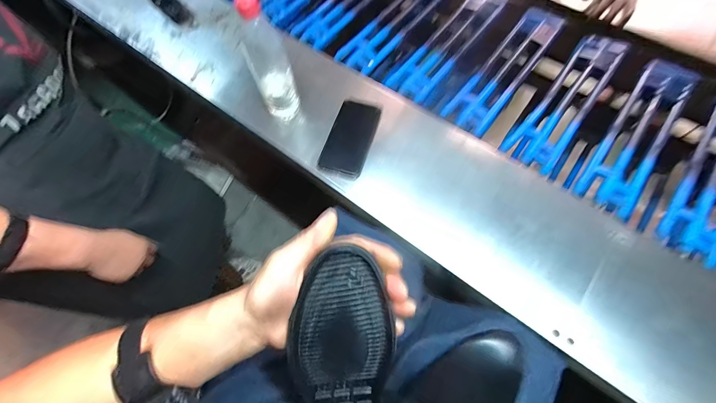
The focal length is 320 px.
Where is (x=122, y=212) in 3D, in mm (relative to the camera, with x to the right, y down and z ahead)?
(-434, 20, 597)

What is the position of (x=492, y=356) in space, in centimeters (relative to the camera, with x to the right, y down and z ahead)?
(10.2, 11.7, 24.5)

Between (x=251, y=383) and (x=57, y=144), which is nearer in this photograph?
(x=251, y=383)

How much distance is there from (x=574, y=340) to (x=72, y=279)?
2231 millimetres

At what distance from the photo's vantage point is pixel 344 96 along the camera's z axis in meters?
0.700

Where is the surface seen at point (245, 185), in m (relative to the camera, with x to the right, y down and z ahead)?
(-0.521, -0.076, 1.498)

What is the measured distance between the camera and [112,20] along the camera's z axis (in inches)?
31.69

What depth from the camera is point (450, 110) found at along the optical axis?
0.690 m

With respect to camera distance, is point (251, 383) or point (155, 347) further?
point (251, 383)

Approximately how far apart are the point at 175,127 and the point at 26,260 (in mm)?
1548

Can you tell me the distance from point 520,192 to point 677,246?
28.7 centimetres

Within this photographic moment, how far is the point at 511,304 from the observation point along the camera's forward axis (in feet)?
1.603

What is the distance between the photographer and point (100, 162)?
543 mm

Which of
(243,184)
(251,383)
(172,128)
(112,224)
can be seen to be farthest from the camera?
(172,128)

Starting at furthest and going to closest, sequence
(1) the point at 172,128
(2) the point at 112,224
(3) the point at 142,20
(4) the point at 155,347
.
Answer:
(1) the point at 172,128 → (3) the point at 142,20 → (2) the point at 112,224 → (4) the point at 155,347

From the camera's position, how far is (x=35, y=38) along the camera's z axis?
0.435m

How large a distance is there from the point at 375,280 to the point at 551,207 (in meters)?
0.397

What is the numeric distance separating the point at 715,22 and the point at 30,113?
52.91 inches

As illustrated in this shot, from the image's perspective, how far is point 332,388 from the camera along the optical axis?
0.316m

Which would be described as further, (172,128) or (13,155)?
(172,128)

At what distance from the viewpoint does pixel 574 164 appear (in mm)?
870

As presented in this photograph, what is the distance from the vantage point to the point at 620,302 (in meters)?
0.480

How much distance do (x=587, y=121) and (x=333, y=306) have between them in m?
0.935
